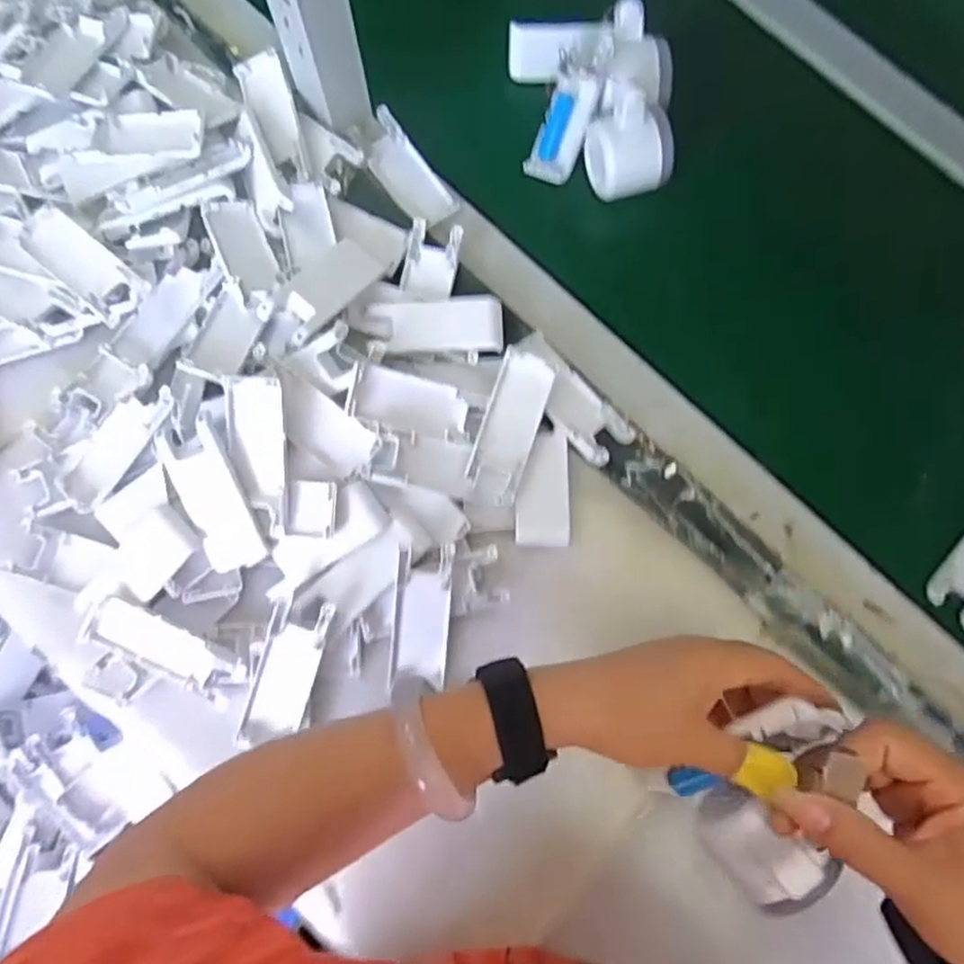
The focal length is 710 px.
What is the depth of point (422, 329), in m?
0.521
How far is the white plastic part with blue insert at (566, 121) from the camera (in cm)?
57.1
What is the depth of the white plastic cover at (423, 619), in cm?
48.8
